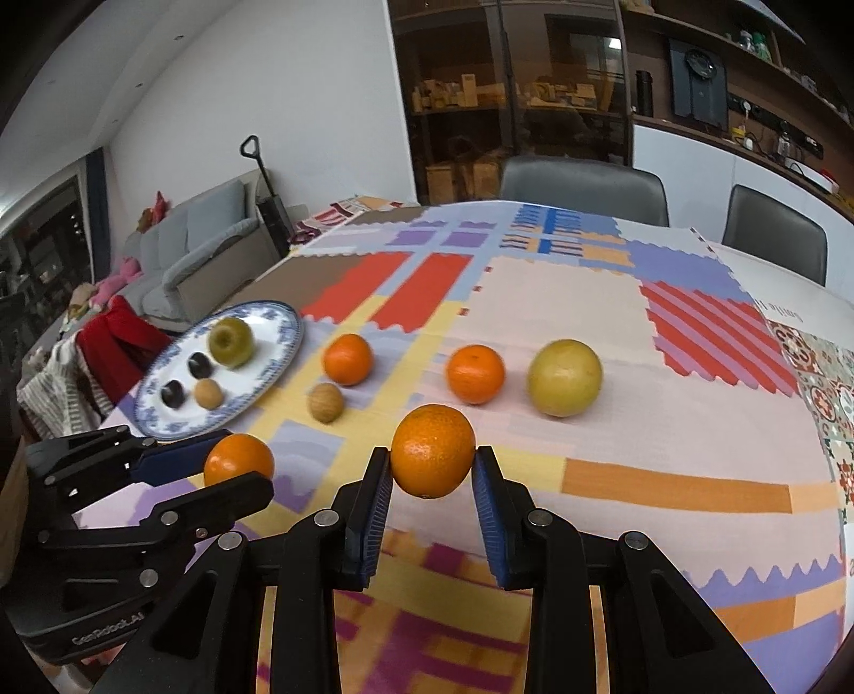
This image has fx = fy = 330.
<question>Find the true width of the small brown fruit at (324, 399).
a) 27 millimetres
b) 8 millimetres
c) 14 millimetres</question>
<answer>a) 27 millimetres</answer>
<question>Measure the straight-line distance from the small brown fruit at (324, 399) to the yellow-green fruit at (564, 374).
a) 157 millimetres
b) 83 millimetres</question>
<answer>a) 157 millimetres</answer>
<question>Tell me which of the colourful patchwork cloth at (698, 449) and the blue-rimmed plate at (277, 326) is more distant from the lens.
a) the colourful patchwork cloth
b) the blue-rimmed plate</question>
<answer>b) the blue-rimmed plate</answer>
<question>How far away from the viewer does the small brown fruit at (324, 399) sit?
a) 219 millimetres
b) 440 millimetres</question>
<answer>a) 219 millimetres</answer>
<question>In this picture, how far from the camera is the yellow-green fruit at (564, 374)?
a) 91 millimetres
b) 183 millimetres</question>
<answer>b) 183 millimetres</answer>
